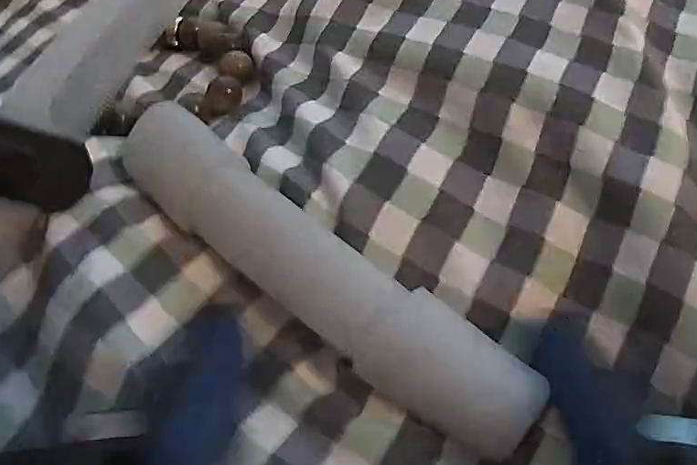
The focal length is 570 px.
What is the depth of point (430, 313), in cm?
10.9
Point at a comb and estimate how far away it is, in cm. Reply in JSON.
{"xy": [101, 69], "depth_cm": 12.7}
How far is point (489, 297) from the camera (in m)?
0.124
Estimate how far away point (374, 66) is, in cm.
16.4
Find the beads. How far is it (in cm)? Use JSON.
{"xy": [227, 65], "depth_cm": 17.7}
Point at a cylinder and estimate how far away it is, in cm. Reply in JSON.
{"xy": [321, 261], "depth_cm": 11.4}
